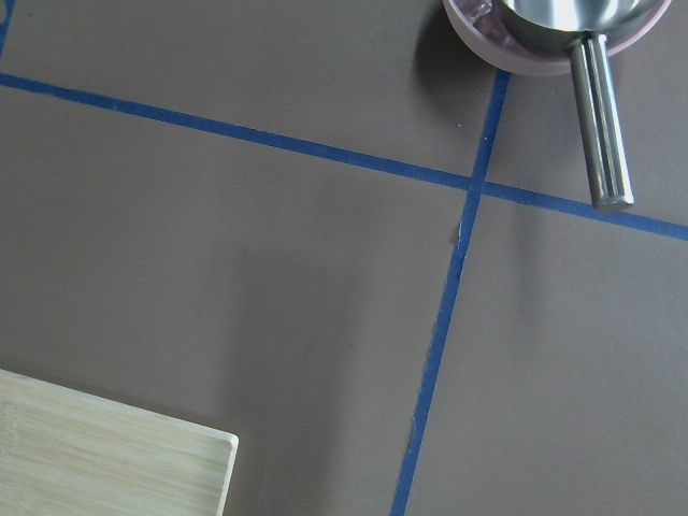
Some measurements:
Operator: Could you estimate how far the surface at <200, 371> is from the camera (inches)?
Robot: 15.0 inches.
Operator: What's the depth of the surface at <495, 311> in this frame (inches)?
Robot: 14.4 inches.
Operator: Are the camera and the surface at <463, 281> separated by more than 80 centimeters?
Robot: No.
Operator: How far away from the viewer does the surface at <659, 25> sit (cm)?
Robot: 36.5 centimeters.
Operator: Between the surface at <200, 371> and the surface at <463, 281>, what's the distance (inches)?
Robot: 8.3 inches.
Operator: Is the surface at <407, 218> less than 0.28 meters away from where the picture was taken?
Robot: No.
